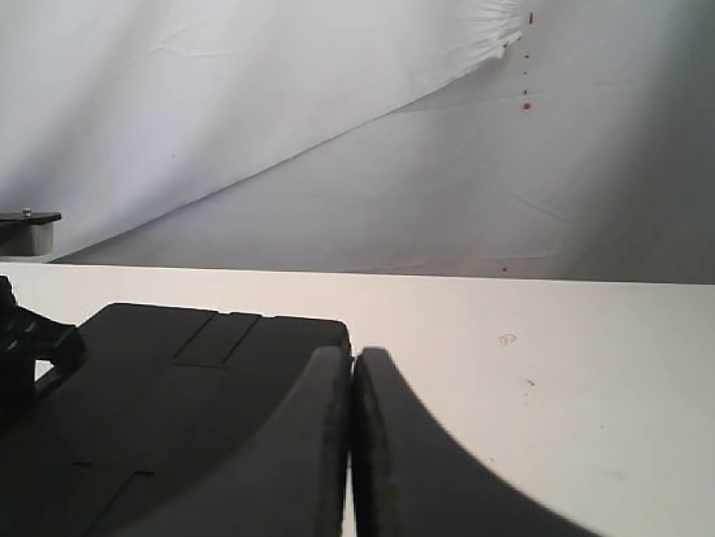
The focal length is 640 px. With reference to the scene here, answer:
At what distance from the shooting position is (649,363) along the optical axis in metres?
0.547

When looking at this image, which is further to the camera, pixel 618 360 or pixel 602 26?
pixel 602 26

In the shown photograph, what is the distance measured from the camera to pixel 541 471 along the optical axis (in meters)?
0.433

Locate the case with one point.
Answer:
[161, 405]

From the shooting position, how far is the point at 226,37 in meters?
0.856

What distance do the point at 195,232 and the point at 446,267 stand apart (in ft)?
1.288

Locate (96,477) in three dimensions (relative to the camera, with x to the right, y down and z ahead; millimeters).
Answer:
(-143, 114, 354)

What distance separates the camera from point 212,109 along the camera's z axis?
90.1 cm

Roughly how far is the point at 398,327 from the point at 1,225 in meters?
0.347

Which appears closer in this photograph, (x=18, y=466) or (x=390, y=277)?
(x=18, y=466)

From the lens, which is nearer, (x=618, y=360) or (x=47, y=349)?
(x=47, y=349)

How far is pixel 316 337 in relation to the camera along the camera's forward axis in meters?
0.482

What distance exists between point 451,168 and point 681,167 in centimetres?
31.1

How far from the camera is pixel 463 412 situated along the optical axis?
19.27 inches

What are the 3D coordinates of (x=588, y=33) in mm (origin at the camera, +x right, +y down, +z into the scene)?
(296, -302, 826)

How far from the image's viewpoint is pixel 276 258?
3.288 feet

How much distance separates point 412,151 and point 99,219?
494 millimetres

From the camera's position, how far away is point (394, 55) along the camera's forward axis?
85.3 centimetres
